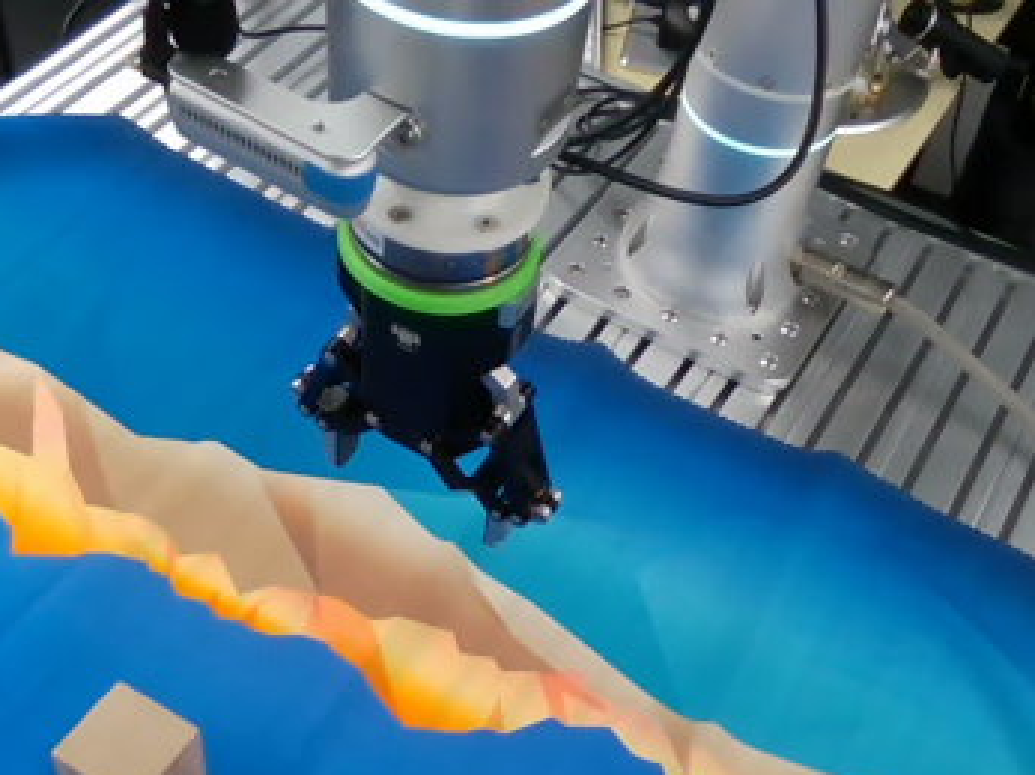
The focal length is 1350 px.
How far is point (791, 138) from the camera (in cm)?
101.0
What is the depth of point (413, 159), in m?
0.51
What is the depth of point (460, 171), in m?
0.51
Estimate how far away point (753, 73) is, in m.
0.97
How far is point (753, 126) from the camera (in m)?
1.00
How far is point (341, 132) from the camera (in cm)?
52.5
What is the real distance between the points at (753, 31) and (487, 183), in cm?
51.8
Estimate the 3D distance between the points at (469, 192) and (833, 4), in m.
0.52
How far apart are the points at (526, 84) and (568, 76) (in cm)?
2.4
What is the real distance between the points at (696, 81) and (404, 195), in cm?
57.4
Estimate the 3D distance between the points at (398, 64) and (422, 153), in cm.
3.5
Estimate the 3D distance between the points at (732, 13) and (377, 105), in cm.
54.8
